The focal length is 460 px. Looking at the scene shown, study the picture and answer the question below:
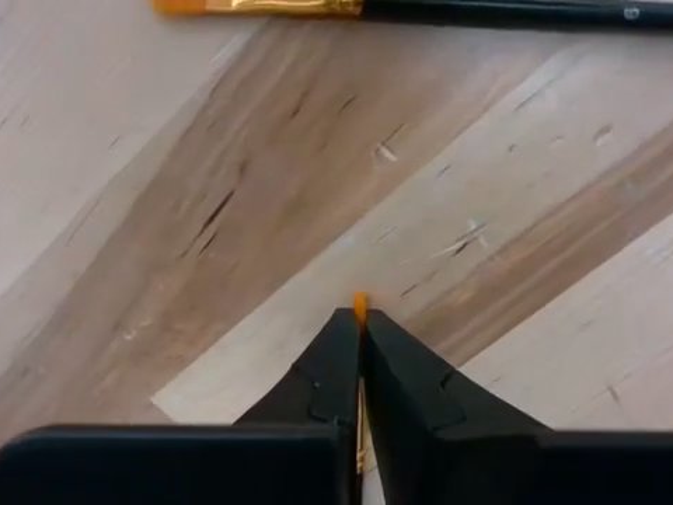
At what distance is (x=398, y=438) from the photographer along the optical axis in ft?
0.225

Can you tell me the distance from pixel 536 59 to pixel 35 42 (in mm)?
95

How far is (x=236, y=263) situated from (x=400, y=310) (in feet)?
0.122

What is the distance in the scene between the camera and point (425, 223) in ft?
0.311

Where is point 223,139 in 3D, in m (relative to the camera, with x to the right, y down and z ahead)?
(-0.023, -0.022, 0.089)

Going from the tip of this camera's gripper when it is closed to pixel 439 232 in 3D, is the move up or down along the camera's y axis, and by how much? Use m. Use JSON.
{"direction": "up", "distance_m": 0.024}

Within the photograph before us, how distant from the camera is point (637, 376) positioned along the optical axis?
105 mm

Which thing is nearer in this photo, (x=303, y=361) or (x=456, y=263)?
(x=303, y=361)

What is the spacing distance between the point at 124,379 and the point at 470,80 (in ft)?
0.326

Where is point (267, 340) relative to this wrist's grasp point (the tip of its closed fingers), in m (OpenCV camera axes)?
(-0.020, 0.000, -0.008)

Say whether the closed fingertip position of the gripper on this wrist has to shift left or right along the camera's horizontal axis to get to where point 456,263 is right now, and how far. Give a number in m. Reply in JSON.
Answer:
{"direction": "right", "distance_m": 0.021}

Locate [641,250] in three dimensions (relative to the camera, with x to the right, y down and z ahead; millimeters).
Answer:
(63, 0, 97)

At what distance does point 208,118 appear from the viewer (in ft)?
0.289

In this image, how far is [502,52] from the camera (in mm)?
86

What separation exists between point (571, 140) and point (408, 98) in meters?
0.033

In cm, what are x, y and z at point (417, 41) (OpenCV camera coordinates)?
(1.5, -3.9, 8.5)

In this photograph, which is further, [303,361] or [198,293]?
[198,293]

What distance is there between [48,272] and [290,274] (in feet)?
0.177

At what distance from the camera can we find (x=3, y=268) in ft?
0.315

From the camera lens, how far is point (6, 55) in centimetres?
8.4

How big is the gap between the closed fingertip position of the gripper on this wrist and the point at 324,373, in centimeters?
3.9

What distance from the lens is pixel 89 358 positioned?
0.103 metres

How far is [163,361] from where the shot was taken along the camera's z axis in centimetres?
10.3

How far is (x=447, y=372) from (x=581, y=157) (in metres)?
0.052
